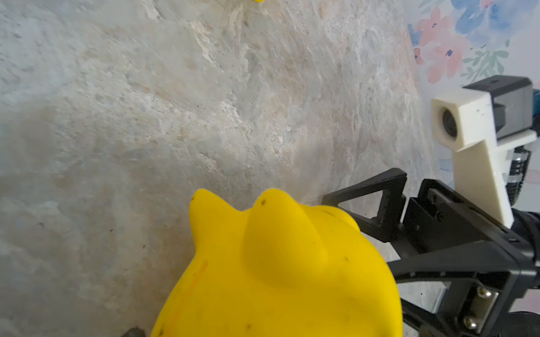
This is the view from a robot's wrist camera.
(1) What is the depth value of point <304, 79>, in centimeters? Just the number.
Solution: 27
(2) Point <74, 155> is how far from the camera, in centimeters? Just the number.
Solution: 13
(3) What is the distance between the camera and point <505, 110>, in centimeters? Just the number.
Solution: 16
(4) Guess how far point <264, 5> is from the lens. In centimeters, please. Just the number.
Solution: 25
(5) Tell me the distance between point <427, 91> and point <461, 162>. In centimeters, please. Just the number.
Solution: 53
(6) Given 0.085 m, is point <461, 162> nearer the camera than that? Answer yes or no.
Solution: No
